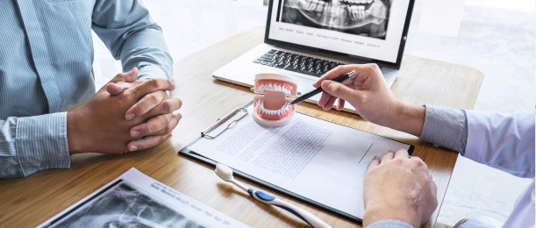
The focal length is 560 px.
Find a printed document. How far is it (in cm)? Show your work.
Pixel: (303, 157)
Opposite edges: (189, 146), (408, 148)
Apparent size = √((408 − 189)² + (148 − 146)²) = 219 px
Real size ≈ 31.7 cm
Depth = focal length × real size ÷ apparent size = 560 × 31.7 ÷ 219 = 81.1 cm
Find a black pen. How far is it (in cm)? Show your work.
Pixel: (320, 88)
Opposite edges: (290, 103), (354, 71)
Apparent size = √((354 − 290)² + (103 − 71)²) = 72 px
Real size ≈ 11.4 cm
Depth = focal length × real size ÷ apparent size = 560 × 11.4 ÷ 72 = 88.7 cm
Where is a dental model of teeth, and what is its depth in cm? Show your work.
Pixel: (273, 99)
Opposite edges: (272, 125), (275, 74)
Apparent size = √((275 − 272)² + (125 − 74)²) = 51 px
Real size ≈ 8.2 cm
Depth = focal length × real size ÷ apparent size = 560 × 8.2 ÷ 51 = 90.0 cm
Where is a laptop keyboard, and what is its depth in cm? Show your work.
Pixel: (296, 62)
Opposite edges: (253, 60), (342, 64)
Apparent size = √((342 − 253)² + (64 − 60)²) = 89 px
Real size ≈ 17.3 cm
Depth = focal length × real size ÷ apparent size = 560 × 17.3 ÷ 89 = 108.9 cm
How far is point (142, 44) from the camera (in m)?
1.058
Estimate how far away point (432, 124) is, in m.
0.856
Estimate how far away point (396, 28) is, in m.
1.048
